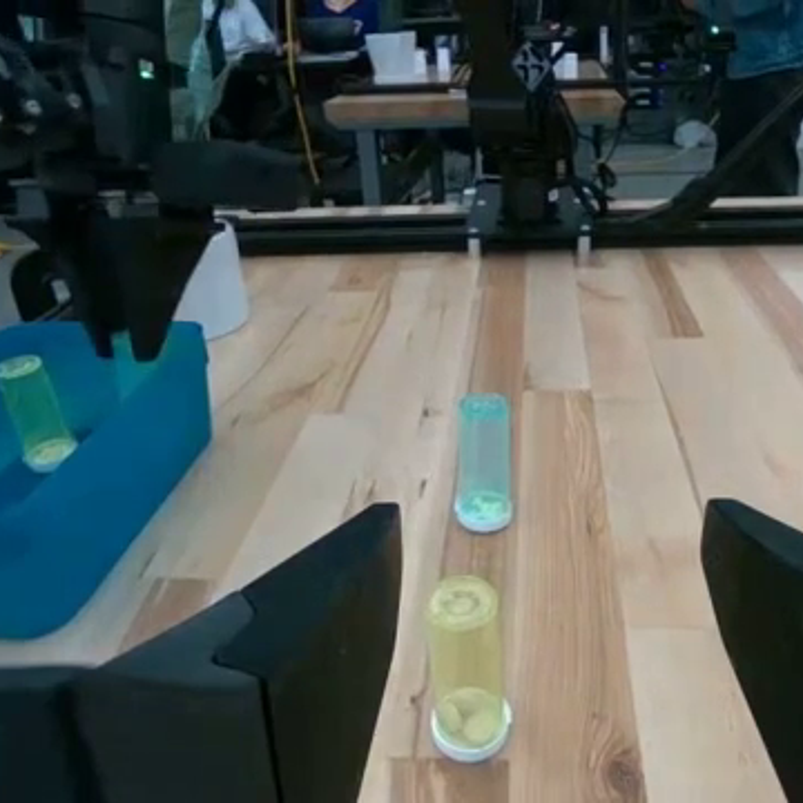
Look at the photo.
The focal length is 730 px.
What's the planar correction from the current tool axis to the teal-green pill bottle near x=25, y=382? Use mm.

257 millimetres to the left; 59 millimetres down.

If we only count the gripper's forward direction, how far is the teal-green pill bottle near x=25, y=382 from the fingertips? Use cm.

26.1 centimetres.

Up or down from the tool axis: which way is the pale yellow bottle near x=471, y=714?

Down.

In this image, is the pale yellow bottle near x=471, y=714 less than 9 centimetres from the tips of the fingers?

No.

